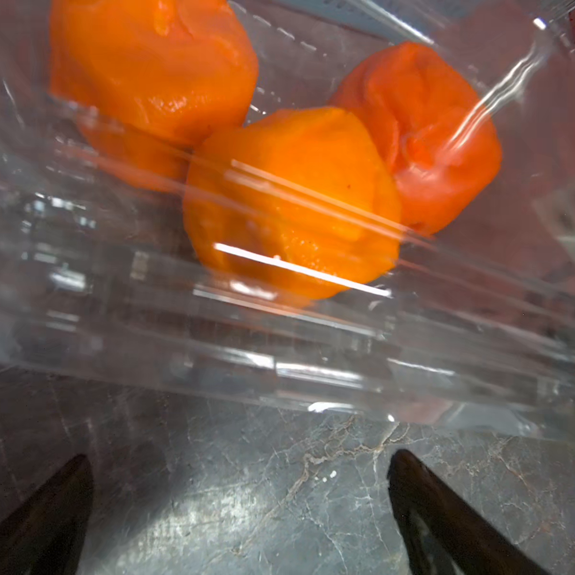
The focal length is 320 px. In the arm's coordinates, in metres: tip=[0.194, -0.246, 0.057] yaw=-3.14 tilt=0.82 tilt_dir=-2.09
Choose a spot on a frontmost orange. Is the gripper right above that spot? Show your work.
Frontmost orange: at (154, 61)
Where the gripper would land: (189, 435)
Error right in the picture ~ -0.032 m
Error up in the picture ~ 0.123 m
Picture right, in the arm's axes = (cos(yaw), sin(yaw)) = (cos(-3.14), sin(-3.14)) = (-1.000, -0.002)
Picture up, in the arm's axes = (-sin(yaw), cos(yaw)) = (0.002, -1.000)
Move = error right * picture right + error up * picture up = -0.032 * (-1.000, -0.002) + 0.123 * (0.002, -1.000) = (0.032, -0.123) m
Goal = tip + move = (0.194, -0.246) + (0.032, -0.123) = (0.226, -0.369) m
Length of the move = sqrt(0.032**2 + (-0.123)**2) = 0.127 m
Lined up (within 0.02 m)? 0.127 >= 0.02, so no
